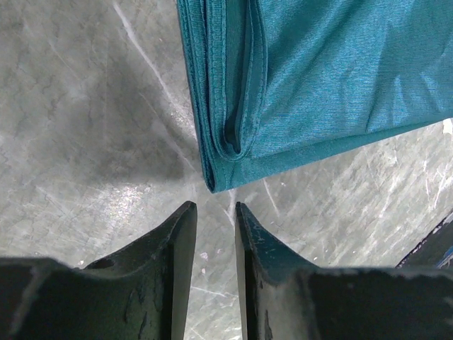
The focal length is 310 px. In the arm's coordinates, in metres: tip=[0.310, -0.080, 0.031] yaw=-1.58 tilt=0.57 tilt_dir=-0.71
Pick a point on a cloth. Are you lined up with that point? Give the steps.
Cloth: pixel (322, 76)
Spot straight below the gripper: (199, 185)
Error right in the picture ≈ 0.066 m
Error up in the picture ≈ 0.056 m
Picture right, in the arm's axes = (cos(yaw), sin(yaw)) = (cos(-1.58), sin(-1.58)) = (-0.009, -1.000)
Picture up, in the arm's axes = (-sin(yaw), cos(yaw)) = (1.000, -0.009)
Move = error right × picture right + error up × picture up = 0.066 × (-0.009, -1.000) + 0.056 × (1.000, -0.009) = (0.055, -0.067) m
Target = tip + move = (0.310, -0.080) + (0.055, -0.067) = (0.365, -0.147) m
Distance to move = √(0.055² + (-0.067)²) = 0.087 m
Lined up (within 0.02 m)? 0.087 ≥ 0.02, so no
